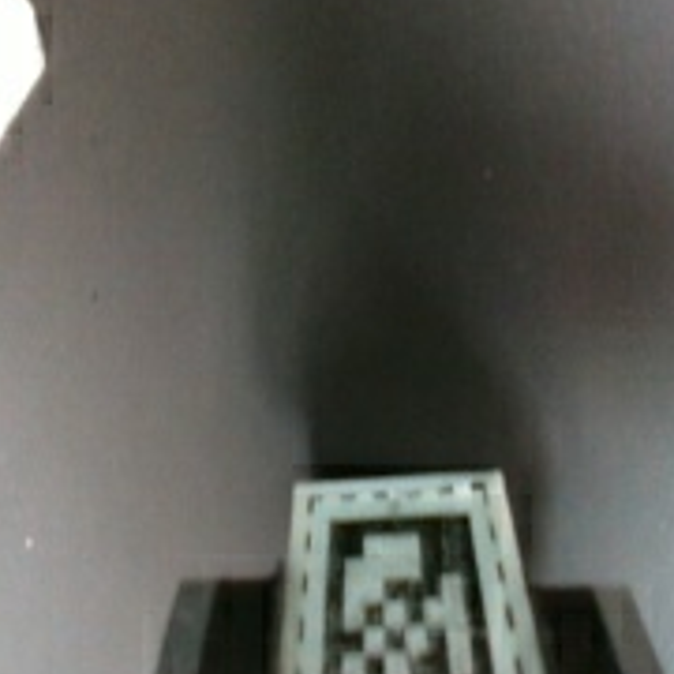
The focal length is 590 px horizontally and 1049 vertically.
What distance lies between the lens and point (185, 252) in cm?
8.5

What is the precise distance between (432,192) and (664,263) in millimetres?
31

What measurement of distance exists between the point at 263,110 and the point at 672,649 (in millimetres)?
76

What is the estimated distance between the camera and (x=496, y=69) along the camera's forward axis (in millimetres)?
73

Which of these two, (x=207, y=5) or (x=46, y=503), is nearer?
(x=207, y=5)

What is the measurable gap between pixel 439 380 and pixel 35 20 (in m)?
0.06

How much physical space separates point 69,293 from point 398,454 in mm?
50

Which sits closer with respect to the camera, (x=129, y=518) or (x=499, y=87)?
(x=499, y=87)

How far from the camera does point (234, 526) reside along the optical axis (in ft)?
0.31

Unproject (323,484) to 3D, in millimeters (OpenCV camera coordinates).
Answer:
(-2, 12, 89)

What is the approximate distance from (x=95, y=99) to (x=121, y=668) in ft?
0.18

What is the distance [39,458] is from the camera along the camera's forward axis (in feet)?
0.32

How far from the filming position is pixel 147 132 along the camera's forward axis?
0.265 ft

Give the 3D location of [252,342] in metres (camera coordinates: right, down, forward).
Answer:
(-0.012, 0.000, 0.087)

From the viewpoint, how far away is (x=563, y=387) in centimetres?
8.2

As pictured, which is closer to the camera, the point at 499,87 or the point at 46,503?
the point at 499,87

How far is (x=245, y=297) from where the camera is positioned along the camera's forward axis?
8.5 centimetres

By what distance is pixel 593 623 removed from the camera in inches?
2.70

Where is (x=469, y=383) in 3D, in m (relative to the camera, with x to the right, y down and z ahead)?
(0.019, 0.004, 0.084)

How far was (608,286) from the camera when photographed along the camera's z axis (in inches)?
3.06
